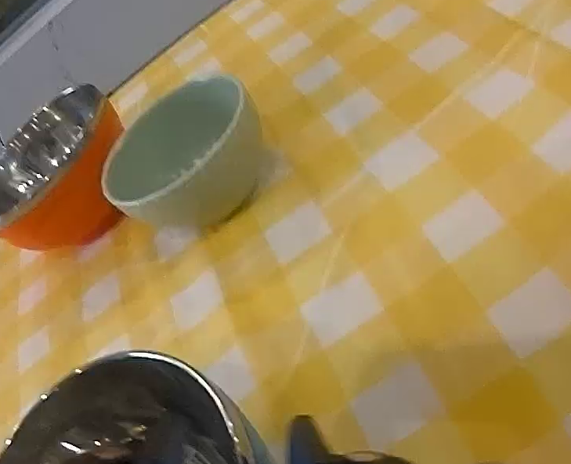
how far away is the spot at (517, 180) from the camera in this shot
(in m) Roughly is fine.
~0.24 m
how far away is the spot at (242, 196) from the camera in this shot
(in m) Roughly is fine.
~0.31 m
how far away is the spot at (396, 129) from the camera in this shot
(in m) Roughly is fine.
~0.30 m
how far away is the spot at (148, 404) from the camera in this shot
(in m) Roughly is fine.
~0.18 m
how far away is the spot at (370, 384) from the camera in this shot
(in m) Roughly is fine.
~0.22 m
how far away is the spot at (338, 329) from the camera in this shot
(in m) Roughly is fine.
~0.24 m
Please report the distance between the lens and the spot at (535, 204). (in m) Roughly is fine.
~0.23 m
